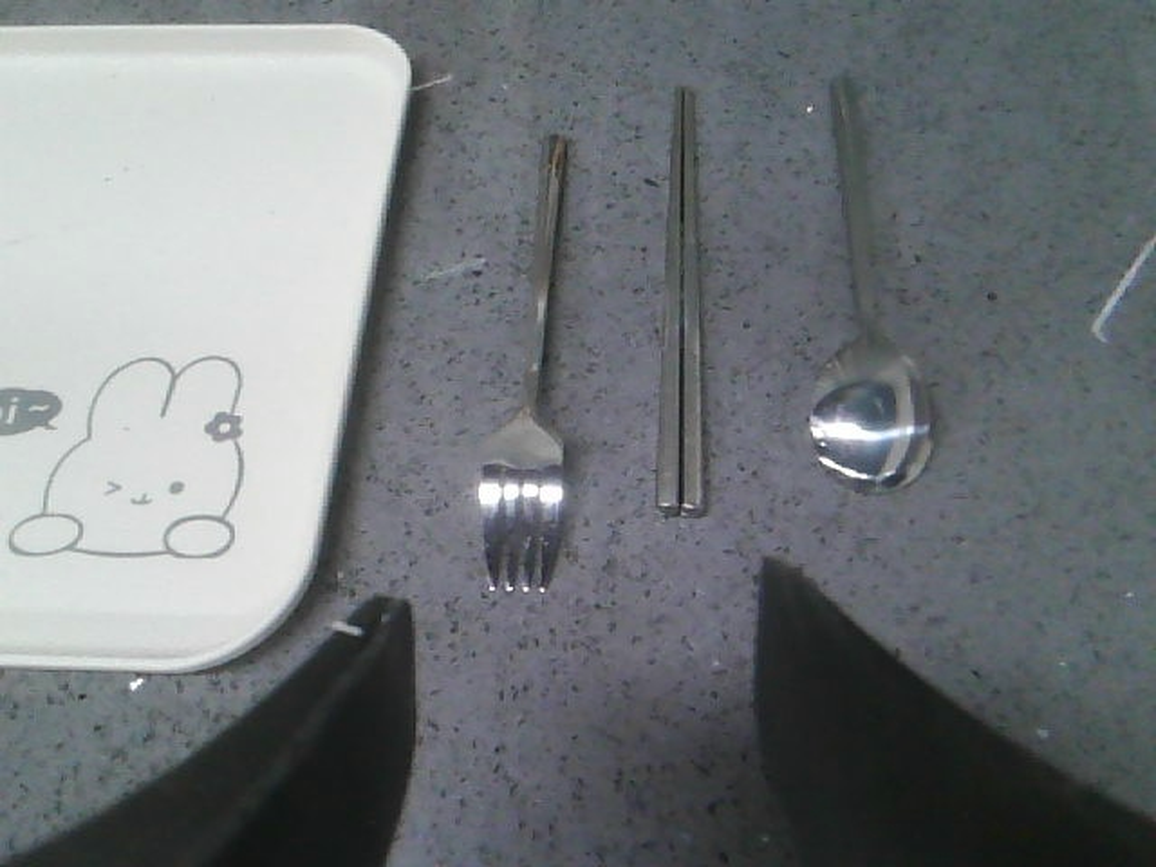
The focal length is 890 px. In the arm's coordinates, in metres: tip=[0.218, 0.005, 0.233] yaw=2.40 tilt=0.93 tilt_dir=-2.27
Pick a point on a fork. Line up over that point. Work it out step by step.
Fork: pixel (519, 488)
Spot straight below the gripper: (628, 816)
Error right in the picture ≈ -0.029 m
Error up in the picture ≈ 0.089 m
Picture right, in the arm's axes = (cos(yaw), sin(yaw)) = (cos(2.40), sin(2.40)) = (-0.737, 0.675)
Picture up, in the arm's axes = (-sin(yaw), cos(yaw)) = (-0.675, -0.737)
Move = error right × picture right + error up × picture up = -0.029 × (-0.737, 0.675) + 0.089 × (-0.675, -0.737) = (-0.039, -0.085) m
Target = tip + move = (0.218, 0.005) + (-0.039, -0.085) = (0.179, -0.080) m
Distance to move = √((-0.039)² + (-0.085)²) = 0.094 m
Lined up before moving (within 0.02 m)? 0.094 ≥ 0.02, so no
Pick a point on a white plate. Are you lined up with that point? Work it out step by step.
White plate: pixel (199, 172)
Spot straight below the gripper: (628, 816)
Error right in the picture ≈ -0.154 m
Error up in the picture ≈ 0.229 m
Picture right, in the arm's axes = (cos(yaw), sin(yaw)) = (cos(2.40), sin(2.40)) = (-0.737, 0.675)
Picture up, in the arm's axes = (-sin(yaw), cos(yaw)) = (-0.675, -0.737)
Move = error right × picture right + error up × picture up = -0.154 × (-0.737, 0.675) + 0.229 × (-0.675, -0.737) = (-0.041, -0.273) m
Target = tip + move = (0.218, 0.005) + (-0.041, -0.273) = (0.177, -0.268) m
Distance to move = √((-0.041)² + (-0.273)²) = 0.276 m
Lined up (within 0.02 m)? 0.276 ≥ 0.02, so no
